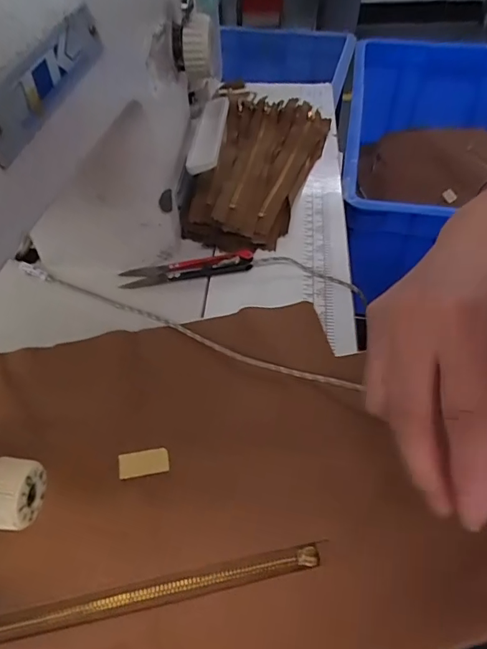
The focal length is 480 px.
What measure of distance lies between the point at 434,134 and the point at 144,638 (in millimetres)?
866

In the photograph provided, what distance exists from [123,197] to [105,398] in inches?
5.49

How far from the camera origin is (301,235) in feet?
1.36

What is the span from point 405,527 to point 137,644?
0.14 m

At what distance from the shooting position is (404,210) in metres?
0.54

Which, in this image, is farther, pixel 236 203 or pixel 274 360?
pixel 236 203

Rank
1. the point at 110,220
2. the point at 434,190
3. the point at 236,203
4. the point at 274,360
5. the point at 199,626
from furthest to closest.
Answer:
the point at 434,190
the point at 236,203
the point at 110,220
the point at 274,360
the point at 199,626

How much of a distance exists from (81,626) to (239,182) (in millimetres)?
336

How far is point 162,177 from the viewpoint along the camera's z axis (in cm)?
34.1

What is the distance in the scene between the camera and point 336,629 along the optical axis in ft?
0.67

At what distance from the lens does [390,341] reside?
0.23 m

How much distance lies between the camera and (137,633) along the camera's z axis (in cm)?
21.9

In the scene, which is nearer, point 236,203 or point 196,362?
point 196,362

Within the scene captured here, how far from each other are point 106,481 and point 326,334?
0.17m

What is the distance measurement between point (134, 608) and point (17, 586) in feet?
0.19

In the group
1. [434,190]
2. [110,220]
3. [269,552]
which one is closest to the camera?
[269,552]

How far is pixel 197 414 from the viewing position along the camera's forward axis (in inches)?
11.72

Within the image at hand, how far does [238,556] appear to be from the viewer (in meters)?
0.24

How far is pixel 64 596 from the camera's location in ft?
0.76

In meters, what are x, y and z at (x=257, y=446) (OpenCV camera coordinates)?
(0.008, 0.073, 0.285)

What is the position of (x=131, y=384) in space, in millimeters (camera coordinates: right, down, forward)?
(-73, 39, 311)

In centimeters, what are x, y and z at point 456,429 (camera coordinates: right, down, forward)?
(8.8, 4.3, 19.7)

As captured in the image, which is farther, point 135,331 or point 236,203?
point 236,203
